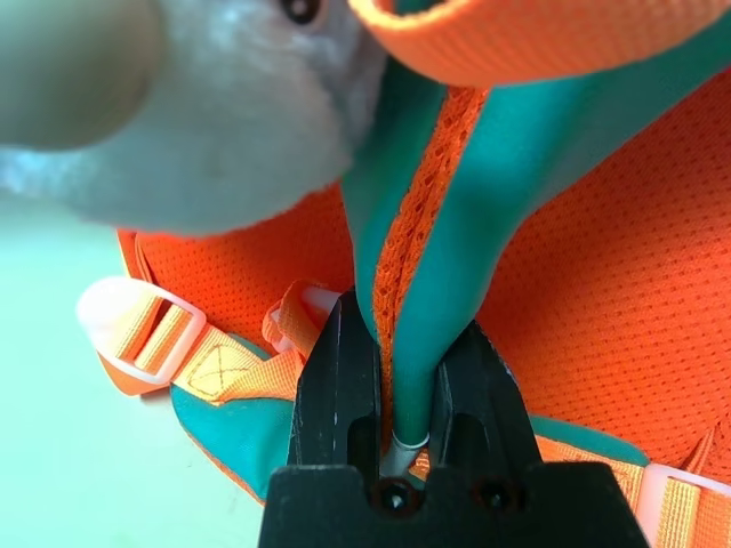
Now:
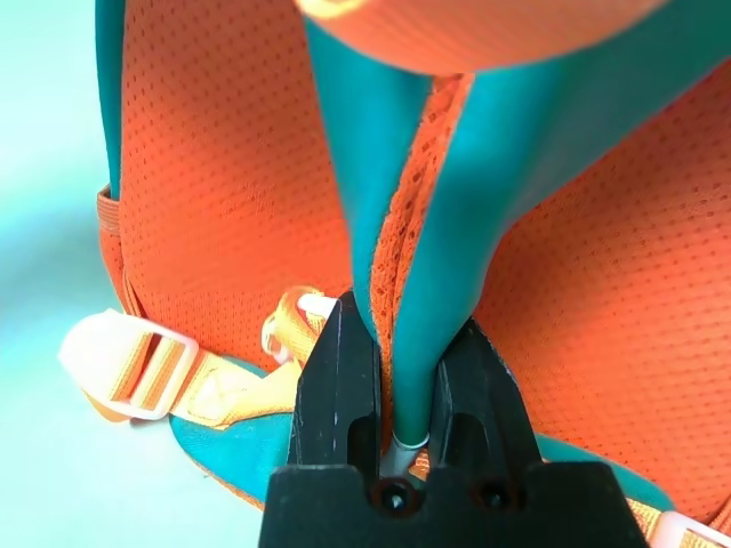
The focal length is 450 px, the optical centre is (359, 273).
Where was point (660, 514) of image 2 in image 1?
[641, 469]
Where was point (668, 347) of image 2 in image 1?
[647, 307]
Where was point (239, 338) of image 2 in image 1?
[240, 316]
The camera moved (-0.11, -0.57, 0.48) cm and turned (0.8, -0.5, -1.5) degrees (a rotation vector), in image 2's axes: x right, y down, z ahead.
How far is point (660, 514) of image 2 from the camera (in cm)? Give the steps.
Same point in image 1: (641, 469)
Lens distortion: small
Corrected for the turn = (641, 469) rotated by (-0.8, 0.5, 1.5) degrees = (643, 485)
Parallax in y = 485 - 514 = -29 px
Pixels from centre = 485 - 273 = 212 px
Depth = (focal length * move down - pixels from centre * move ahead) / parallax = (450 * (-0.57) - 212 * 0.48) / (-29) = (-256.5 - 101.76) / (-29) = -358.26 / (-29) = 12.4 cm
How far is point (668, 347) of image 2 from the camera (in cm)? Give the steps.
Same point in image 1: (647, 307)
Lens distortion: small
Corrected for the turn = (647, 307) rotated by (-0.8, 0.5, 1.5) degrees = (652, 321)
Parallax in y = 321 - 347 = -26 px
Pixels from centre = 321 - 273 = 48 px
Depth = (focal length * move down - pixels from centre * move ahead) / parallax = (450 * (-0.57) - 48 * 0.48) / (-26) = (-256.5 - 23.04) / (-26) = -279.54 / (-26) = 10.8 cm
